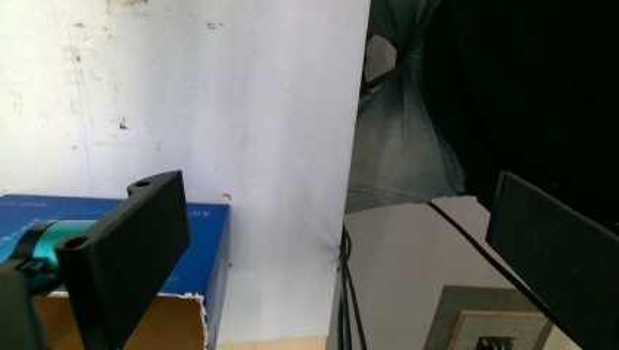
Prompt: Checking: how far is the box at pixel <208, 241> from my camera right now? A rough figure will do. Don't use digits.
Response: thirty centimetres

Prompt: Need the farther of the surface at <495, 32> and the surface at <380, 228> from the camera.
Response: the surface at <380, 228>

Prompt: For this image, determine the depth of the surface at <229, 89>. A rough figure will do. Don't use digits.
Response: thirty-five centimetres

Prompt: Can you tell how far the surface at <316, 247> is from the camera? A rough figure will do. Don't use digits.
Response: forty-two centimetres

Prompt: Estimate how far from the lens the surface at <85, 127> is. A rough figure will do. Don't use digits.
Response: thirty-four centimetres

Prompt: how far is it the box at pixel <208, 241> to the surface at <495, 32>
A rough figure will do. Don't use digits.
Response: thirty-six centimetres

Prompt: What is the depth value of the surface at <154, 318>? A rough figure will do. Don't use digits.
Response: thirty-three centimetres

